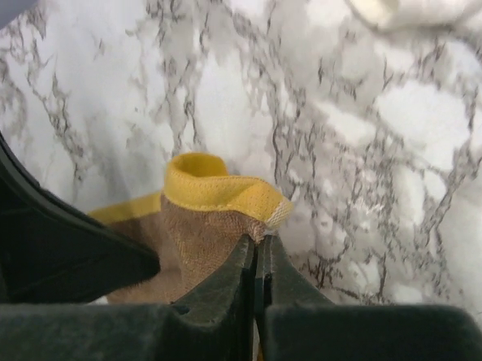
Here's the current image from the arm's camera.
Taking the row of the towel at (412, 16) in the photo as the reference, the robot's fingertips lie below it.
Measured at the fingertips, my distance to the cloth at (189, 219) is 0.053 m.
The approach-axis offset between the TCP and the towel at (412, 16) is 0.110 m.
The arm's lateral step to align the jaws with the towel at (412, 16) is 0.080 m to the right.
